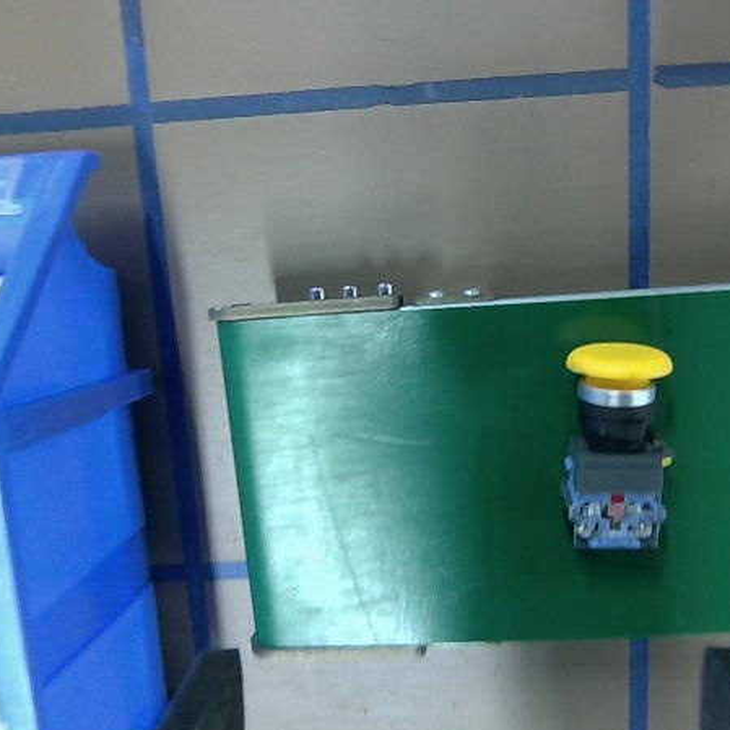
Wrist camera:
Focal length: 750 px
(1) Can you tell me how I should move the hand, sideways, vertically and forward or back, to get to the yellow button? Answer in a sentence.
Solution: Travel 0.061 metres to the right, 0.053 metres up and 0.144 metres forward.
